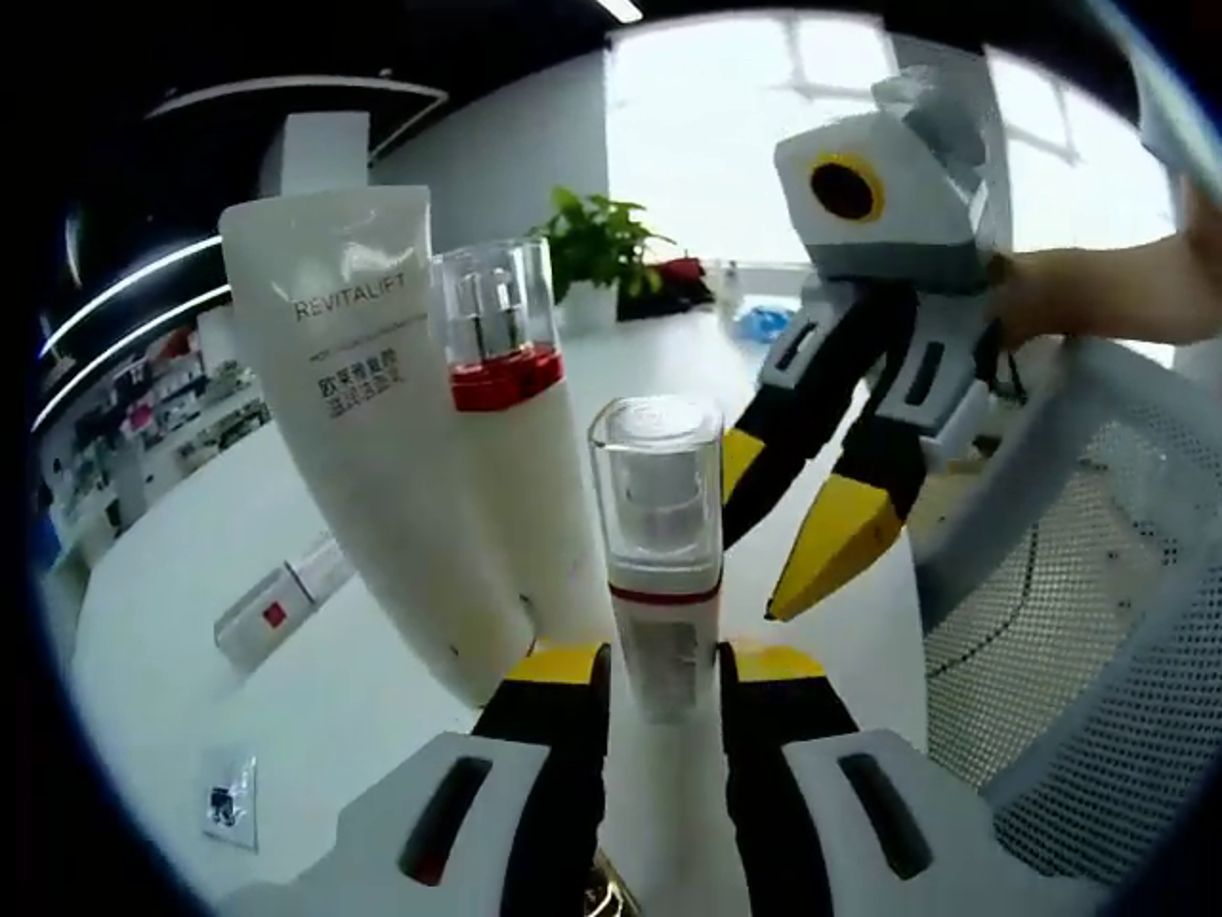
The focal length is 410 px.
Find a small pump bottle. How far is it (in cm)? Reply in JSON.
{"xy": [657, 554], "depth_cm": 8.5}
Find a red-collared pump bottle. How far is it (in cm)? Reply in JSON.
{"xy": [512, 430], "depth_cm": 11.1}
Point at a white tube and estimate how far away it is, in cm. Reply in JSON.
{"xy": [354, 411], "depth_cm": 6.7}
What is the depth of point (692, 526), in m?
0.084
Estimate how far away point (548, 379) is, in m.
0.122
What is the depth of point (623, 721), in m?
0.138
